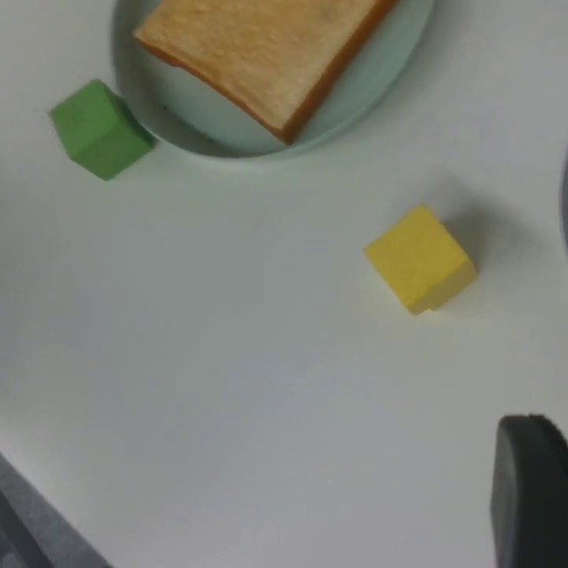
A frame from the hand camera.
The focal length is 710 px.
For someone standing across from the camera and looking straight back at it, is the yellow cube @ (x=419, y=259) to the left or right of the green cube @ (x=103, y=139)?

left

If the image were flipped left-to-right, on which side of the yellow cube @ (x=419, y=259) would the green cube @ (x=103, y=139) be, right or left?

right

